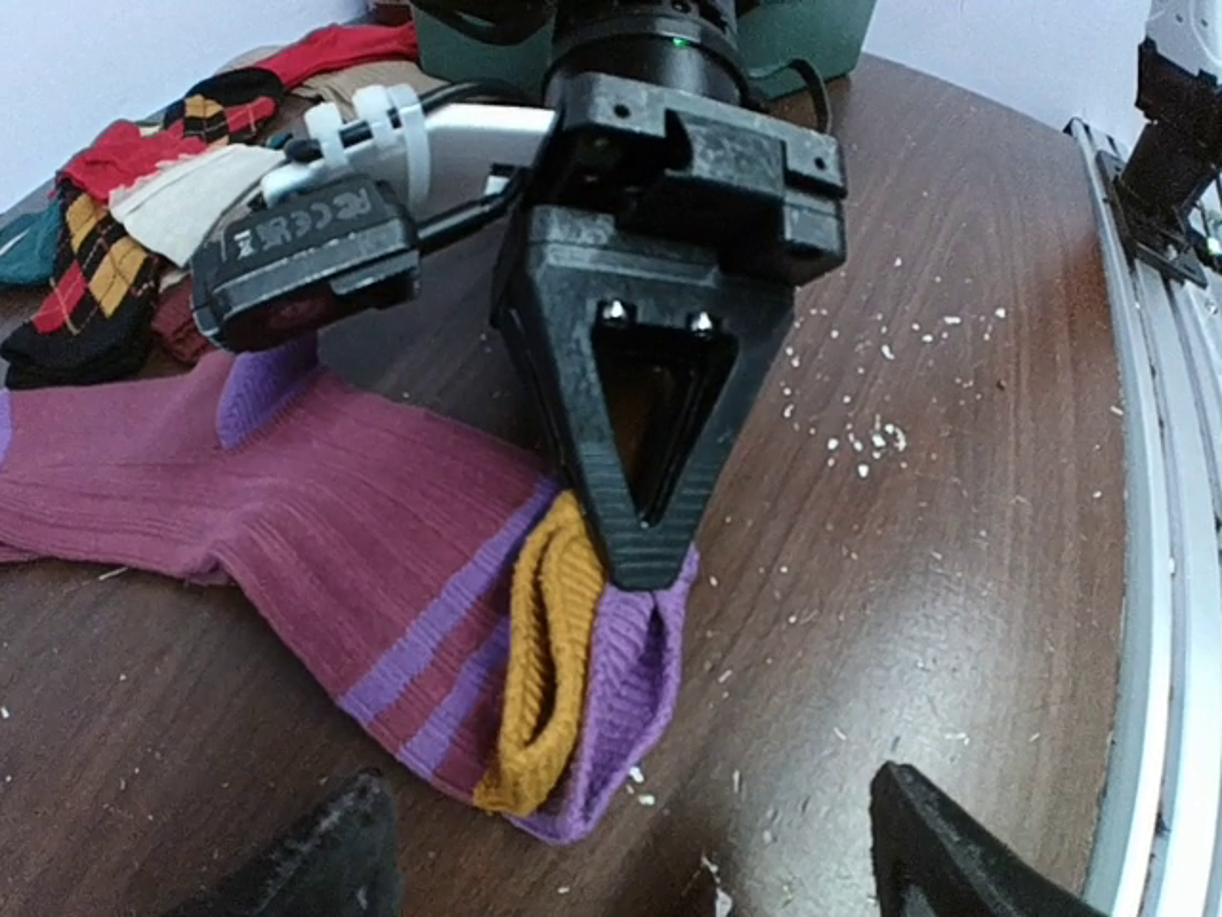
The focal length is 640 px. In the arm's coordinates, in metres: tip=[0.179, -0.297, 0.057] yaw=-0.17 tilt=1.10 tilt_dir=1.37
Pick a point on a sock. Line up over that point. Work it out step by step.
Sock: at (558, 574)
Spot straight below the gripper: (624, 835)
Gap right in the image ≈ -0.015 m
Gap up in the image ≈ 0.051 m
Image right, in the arm's axes = (cos(yaw), sin(yaw)) = (cos(-0.17), sin(-0.17)) = (0.986, -0.169)
Image up, in the arm's axes = (-sin(yaw), cos(yaw)) = (0.169, 0.986)
Move = gap right × image right + gap up × image up = -0.015 × (0.986, -0.169) + 0.051 × (0.169, 0.986) = (-0.006, 0.053) m
New position = tip + move = (0.179, -0.297) + (-0.006, 0.053) = (0.173, -0.244) m
Length of the move = √((-0.006)² + 0.053²) = 0.053 m
Lined up before the move (within 0.02 m)? 0.053 ≥ 0.02, so no
